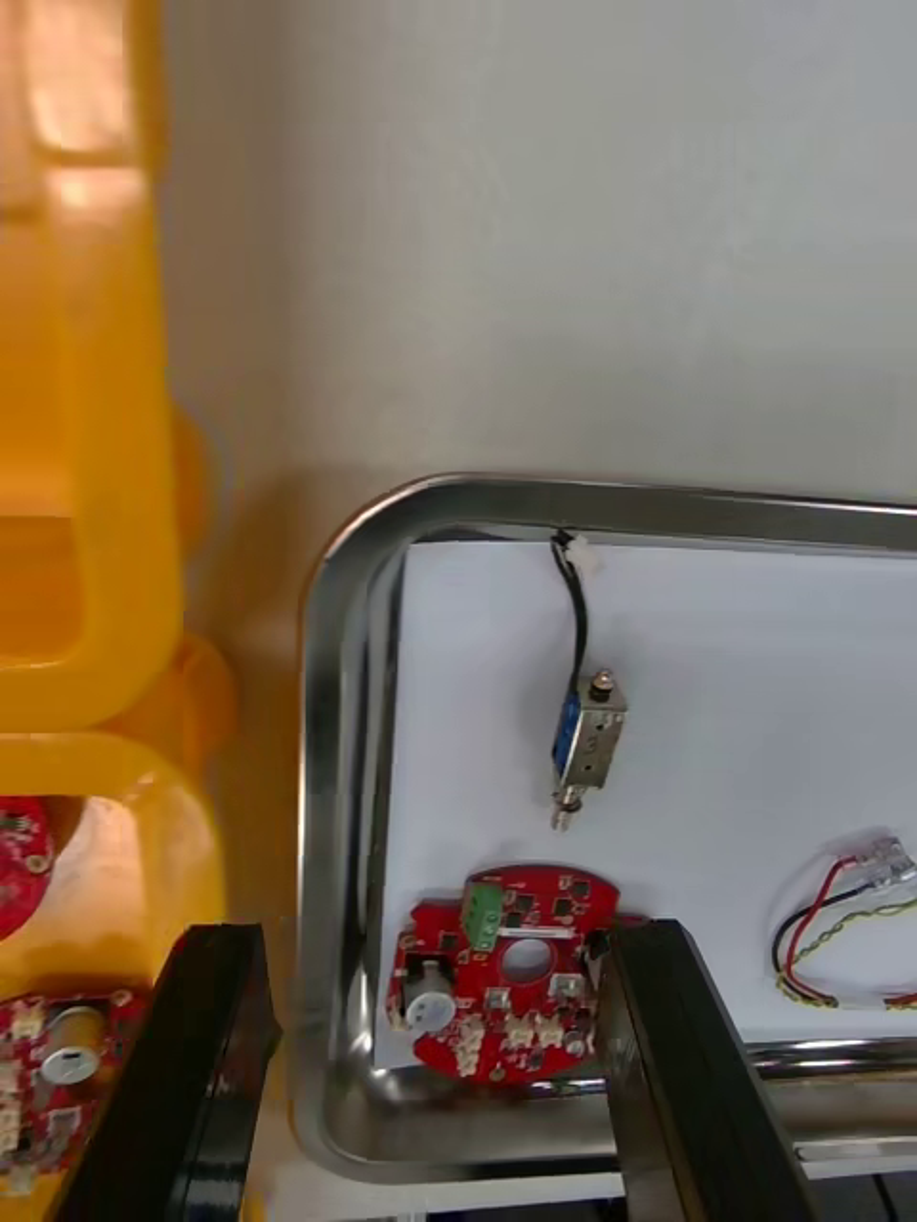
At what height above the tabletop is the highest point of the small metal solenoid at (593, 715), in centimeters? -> 1.8 centimeters.
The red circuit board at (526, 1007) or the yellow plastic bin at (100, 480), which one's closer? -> The yellow plastic bin.
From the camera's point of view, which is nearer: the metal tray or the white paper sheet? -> The white paper sheet.
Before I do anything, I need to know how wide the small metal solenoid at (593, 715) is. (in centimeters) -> 1.7 centimeters.
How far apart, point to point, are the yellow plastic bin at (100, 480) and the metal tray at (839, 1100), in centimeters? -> 34.8 centimeters.
